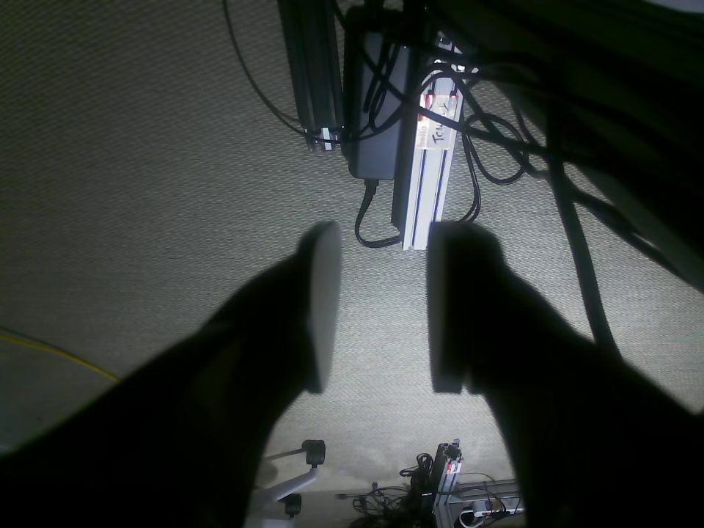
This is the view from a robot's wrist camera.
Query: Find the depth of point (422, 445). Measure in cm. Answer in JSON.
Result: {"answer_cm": 116.3}
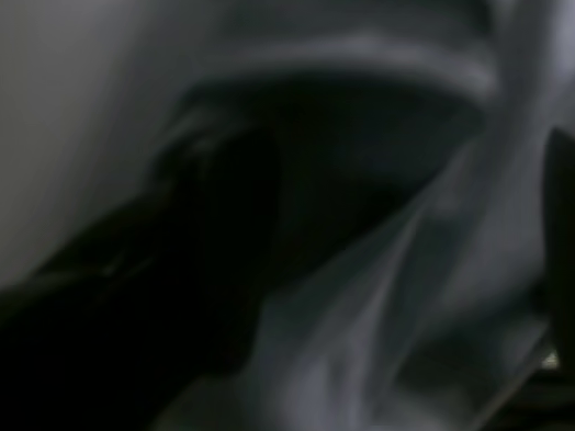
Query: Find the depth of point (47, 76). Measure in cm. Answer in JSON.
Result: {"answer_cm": 19.8}
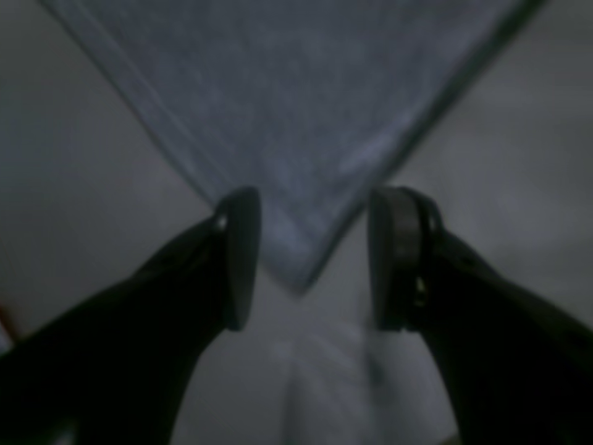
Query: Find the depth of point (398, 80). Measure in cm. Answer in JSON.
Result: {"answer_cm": 13.9}
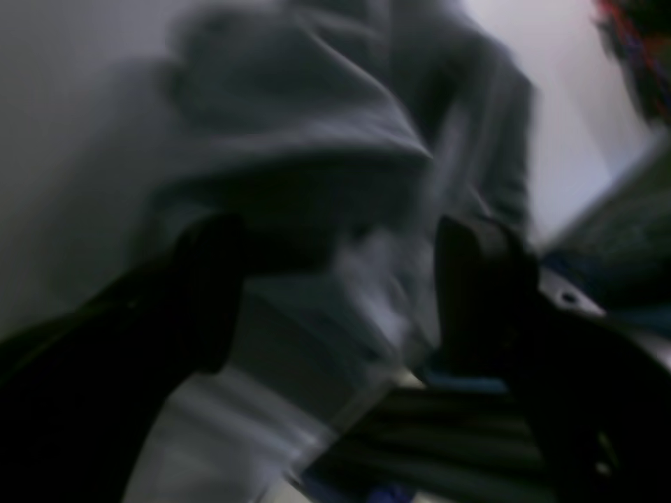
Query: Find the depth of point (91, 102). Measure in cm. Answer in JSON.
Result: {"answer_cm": 16.3}
